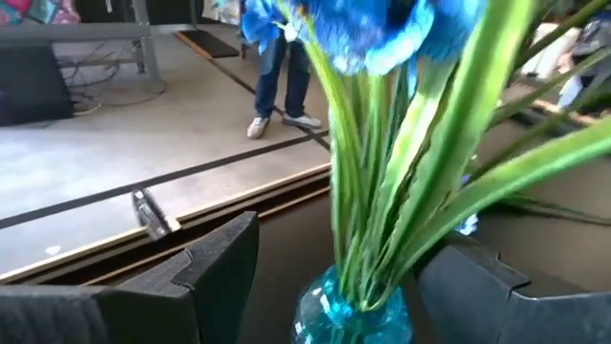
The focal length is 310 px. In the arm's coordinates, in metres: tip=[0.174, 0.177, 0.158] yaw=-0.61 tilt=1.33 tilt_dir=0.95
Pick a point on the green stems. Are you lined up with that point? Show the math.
Green stems: pixel (423, 195)
Spot straight below the gripper: (336, 228)
Gap right in the picture ≈ 0.018 m
Gap up in the picture ≈ -0.018 m (as if seen from straight overhead; perspective puts the point's pixel above the landing spot)
Picture right, in the arm's axes = (cos(yaw), sin(yaw)) = (cos(-0.61), sin(-0.61)) = (0.820, -0.573)
Picture up, in the arm's axes = (-sin(yaw), cos(yaw)) = (0.573, 0.820)
Move = gap right · picture right + gap up · picture up = 0.018 · (0.820, -0.573) + (-0.018) · (0.573, 0.820) = (0.004, -0.025) m
New position = tip + move = (0.174, 0.177) + (0.004, -0.025) = (0.178, 0.152) m
Distance to move = √(0.004² + (-0.025)²) = 0.025 m
Lined up (within 0.02 m)? 0.025 ≥ 0.02, so no
